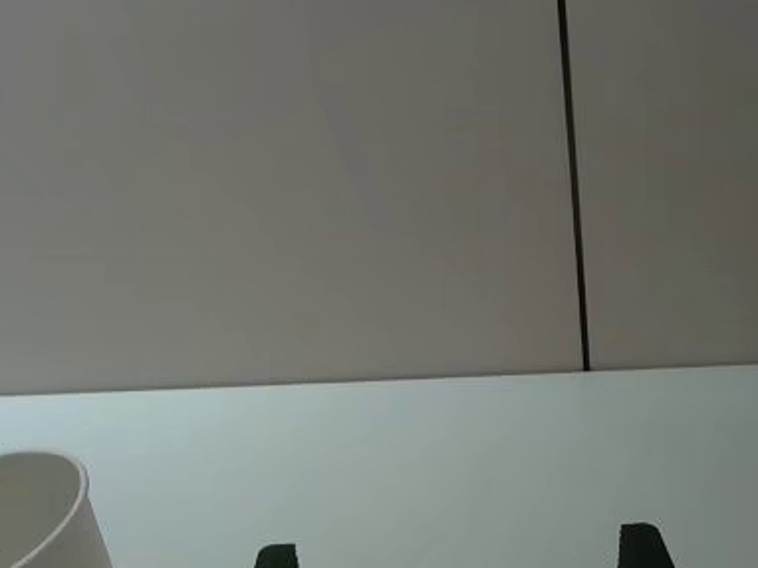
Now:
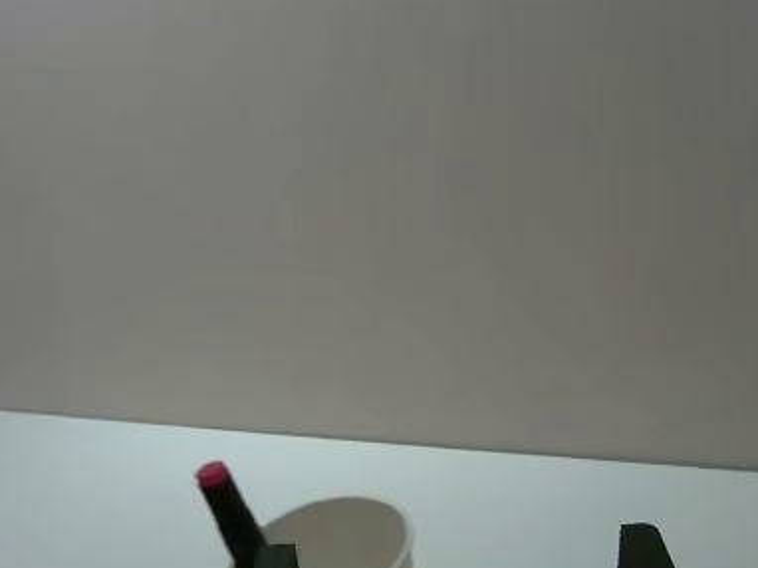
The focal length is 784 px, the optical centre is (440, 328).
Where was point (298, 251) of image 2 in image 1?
[8, 178]
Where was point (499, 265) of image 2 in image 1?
[244, 182]
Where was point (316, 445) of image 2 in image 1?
[60, 402]
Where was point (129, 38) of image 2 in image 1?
out of view
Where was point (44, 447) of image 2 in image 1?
out of view
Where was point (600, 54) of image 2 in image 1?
out of view
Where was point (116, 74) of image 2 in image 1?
out of view
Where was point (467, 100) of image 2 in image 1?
out of view
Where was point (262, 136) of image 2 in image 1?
out of view
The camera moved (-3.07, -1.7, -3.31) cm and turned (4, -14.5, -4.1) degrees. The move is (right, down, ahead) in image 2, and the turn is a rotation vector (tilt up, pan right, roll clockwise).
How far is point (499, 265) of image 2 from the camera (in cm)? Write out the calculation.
Same point in image 1: (244, 182)
Lens distortion: small
With the camera's turn undone = (244, 182) rotated by (-4, 14.5, 4.1) degrees = (456, 235)
Parallax in x = 456 - 499 = -43 px
Pixels from centre = 456 - 440 = 16 px
Depth = (focal length * move right - pixels from centre * move ahead) / parallax = (784 * (-3.07) - 16 * (-3.31)) / (-43) = (-2406.88 - (-52.96)) / (-43) = -2353.92 / (-43) = 54.7 cm
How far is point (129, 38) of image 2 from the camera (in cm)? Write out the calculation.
Same point in image 1: out of view, so can't triangulate
Estimated depth ~ 56.4 cm
